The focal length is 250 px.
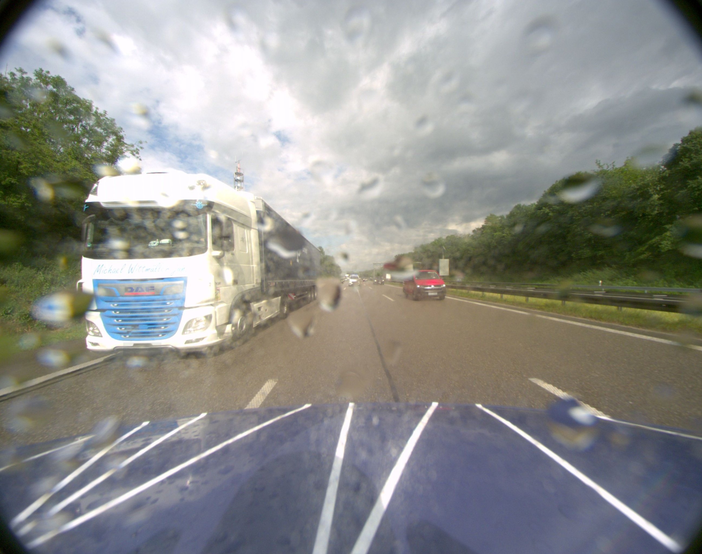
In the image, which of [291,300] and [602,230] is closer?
[291,300]

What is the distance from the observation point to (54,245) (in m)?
14.7

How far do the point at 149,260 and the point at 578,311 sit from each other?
12.9 m

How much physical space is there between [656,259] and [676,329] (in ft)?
121

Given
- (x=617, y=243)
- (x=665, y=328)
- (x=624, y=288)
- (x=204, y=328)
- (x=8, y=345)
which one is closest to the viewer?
(x=204, y=328)

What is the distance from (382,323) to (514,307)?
694 cm

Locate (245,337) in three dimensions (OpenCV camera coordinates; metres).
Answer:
(-2.65, 1.44, 6.11)

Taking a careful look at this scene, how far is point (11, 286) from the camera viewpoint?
9868mm

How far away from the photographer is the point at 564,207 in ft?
131

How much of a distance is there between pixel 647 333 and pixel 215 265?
10.4 meters

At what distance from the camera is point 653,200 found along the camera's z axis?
28.8 m

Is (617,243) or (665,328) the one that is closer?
(665,328)

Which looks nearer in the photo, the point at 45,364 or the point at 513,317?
the point at 45,364

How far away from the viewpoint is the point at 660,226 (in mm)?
30145

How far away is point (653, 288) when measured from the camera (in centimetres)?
2322

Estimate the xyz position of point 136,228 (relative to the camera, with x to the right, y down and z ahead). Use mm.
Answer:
(-4191, -1001, 4790)

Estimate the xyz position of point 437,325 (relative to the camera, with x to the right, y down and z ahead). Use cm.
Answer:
(289, 156, 832)

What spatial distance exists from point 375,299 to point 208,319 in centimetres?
1437

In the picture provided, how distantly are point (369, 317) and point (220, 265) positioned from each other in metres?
6.75

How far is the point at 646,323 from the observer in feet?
21.8

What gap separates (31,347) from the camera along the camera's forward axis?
6.86 m

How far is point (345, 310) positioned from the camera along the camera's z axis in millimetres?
12330

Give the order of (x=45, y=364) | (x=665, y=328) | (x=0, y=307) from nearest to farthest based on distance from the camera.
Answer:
1. (x=45, y=364)
2. (x=665, y=328)
3. (x=0, y=307)
